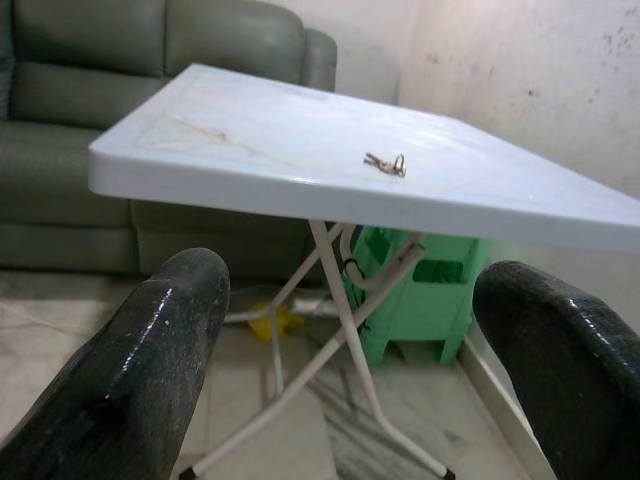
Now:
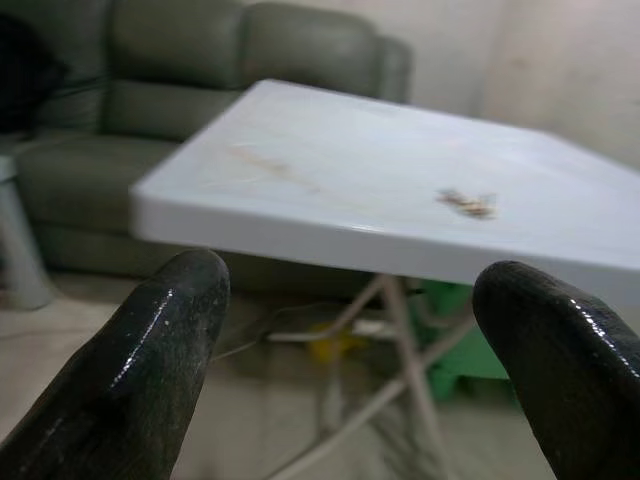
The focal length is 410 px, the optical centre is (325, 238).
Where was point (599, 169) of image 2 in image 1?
[496, 145]
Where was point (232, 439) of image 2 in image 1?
hidden
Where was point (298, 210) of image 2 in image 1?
[244, 165]
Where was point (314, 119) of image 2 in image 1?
[247, 99]
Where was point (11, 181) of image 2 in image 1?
out of view
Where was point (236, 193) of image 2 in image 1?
[185, 152]
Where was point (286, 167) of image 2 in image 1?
[227, 134]
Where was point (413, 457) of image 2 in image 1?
[352, 415]
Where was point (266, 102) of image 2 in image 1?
[199, 83]
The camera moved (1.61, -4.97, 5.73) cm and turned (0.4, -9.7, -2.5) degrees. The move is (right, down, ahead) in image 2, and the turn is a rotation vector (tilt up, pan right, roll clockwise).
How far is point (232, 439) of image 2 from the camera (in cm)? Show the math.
In image 1: hidden, so can't triangulate
Depth by eye: about 92.5 cm
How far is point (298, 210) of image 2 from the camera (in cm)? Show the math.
In image 1: (244, 165)
Lens distortion: small
Corrected for the turn = (244, 165) rotated by (-0.4, 9.7, 2.5) degrees = (318, 167)
Parallax in y = 167 - 210 = -43 px
Pixels from centre = 167 - 238 = -71 px
Depth = (focal length * move down - pixels from centre * move ahead) / parallax = (410 * (-4.97) - (-71) * 5.73) / (-43) = (-2037.7 - (-406.83)) / (-43) = -1630.87 / (-43) = 37.9 cm
